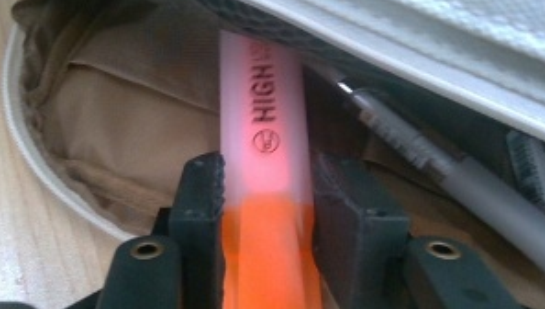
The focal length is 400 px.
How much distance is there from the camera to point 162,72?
0.433 feet

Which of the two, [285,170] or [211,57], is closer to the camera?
[285,170]

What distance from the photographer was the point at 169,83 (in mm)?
131

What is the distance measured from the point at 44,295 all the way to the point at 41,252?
0.044ft

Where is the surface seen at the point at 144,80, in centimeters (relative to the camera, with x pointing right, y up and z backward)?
(-4.3, 2.5, -13.0)

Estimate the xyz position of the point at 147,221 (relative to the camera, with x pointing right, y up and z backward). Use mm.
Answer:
(-37, -20, -116)

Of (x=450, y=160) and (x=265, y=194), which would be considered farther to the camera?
(x=450, y=160)

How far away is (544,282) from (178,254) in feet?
0.340

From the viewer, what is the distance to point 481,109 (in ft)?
0.225

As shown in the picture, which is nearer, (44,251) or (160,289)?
(160,289)

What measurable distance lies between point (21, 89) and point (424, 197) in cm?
12.9

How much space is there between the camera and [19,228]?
12.2 centimetres

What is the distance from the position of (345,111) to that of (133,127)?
7.0 cm

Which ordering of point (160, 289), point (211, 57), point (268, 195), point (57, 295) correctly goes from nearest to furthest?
1. point (160, 289)
2. point (268, 195)
3. point (57, 295)
4. point (211, 57)

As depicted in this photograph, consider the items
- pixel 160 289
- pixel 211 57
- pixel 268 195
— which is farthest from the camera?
pixel 211 57

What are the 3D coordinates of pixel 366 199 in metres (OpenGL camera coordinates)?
(0.018, -0.009, -0.078)

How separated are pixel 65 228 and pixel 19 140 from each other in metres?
0.032

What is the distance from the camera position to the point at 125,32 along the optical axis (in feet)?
0.452

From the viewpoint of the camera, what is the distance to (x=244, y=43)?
103mm

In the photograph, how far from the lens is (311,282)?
0.279 ft

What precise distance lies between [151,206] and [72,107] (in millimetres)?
46

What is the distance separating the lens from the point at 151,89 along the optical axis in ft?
0.436

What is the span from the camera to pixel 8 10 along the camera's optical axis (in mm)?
165
